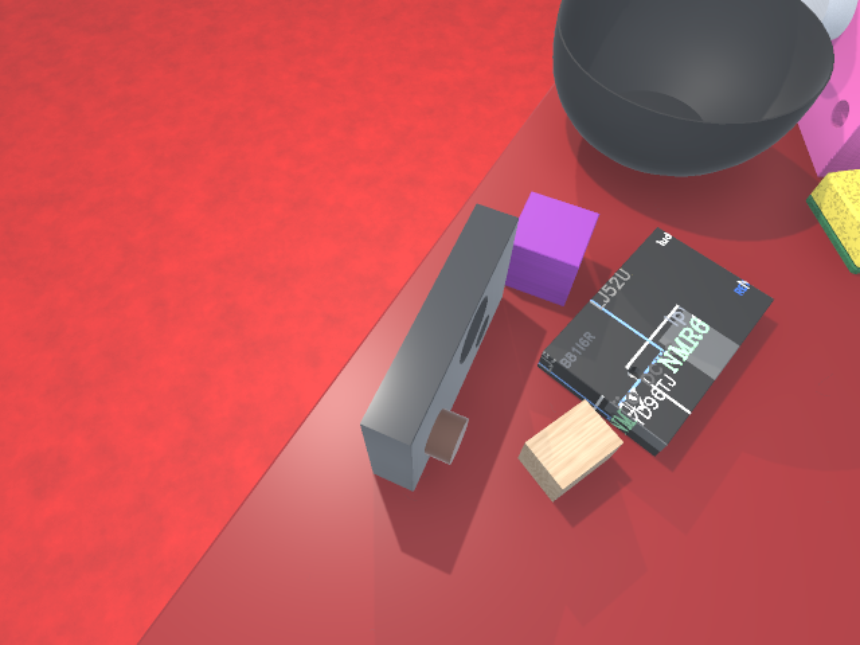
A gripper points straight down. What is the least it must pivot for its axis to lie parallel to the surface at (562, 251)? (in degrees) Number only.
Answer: 89
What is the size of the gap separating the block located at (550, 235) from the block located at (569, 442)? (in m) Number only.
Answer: 0.077
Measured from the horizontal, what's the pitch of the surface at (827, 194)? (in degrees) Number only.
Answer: 90
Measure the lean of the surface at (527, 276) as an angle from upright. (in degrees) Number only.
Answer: 0
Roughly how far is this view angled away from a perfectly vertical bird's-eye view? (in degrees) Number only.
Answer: 30
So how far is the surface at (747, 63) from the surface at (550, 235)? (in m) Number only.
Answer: 0.247
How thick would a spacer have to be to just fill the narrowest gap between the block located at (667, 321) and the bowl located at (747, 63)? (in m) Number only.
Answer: 0.039
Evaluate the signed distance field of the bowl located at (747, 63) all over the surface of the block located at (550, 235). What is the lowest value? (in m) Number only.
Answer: 0.055
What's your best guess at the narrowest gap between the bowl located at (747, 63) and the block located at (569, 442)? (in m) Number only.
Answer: 0.172
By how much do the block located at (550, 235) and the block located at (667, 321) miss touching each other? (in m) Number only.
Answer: 0.013
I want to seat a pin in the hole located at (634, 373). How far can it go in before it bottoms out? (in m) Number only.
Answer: 0.005
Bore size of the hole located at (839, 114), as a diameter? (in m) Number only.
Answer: 0.020
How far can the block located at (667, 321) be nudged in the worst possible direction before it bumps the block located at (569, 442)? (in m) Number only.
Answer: 0.012
